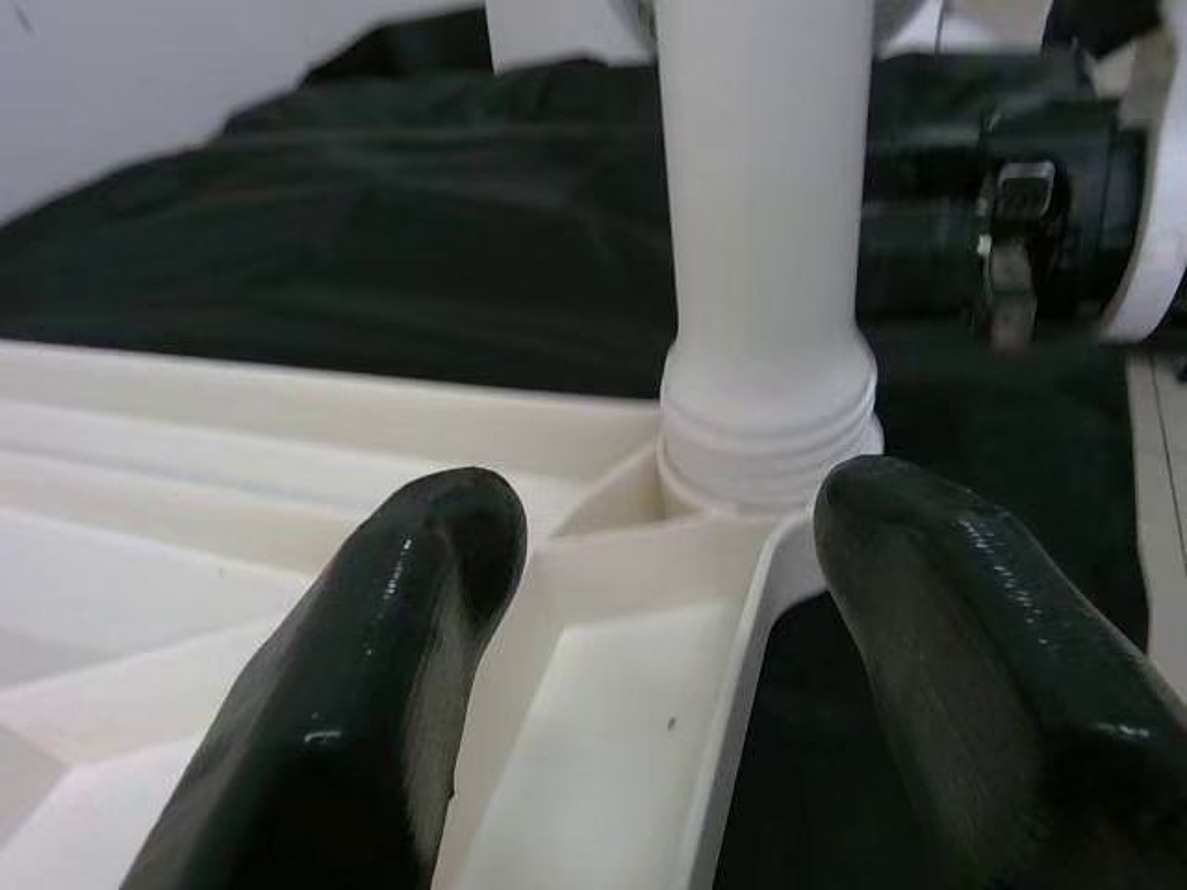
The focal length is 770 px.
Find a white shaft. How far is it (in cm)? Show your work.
Location: (768, 381)
Endpoints: (675, 256), (855, 255)
Size in pixels = √((855 - 675)² + (256 - 255)²) = 180 px
Physical size ≈ 4.3 cm
Distance from the camera = focal length × physical size / size in pixels = 770 × 4.3 / 180 = 18.4 cm
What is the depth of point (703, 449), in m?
0.218
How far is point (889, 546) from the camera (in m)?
0.079
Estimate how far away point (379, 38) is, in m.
0.856
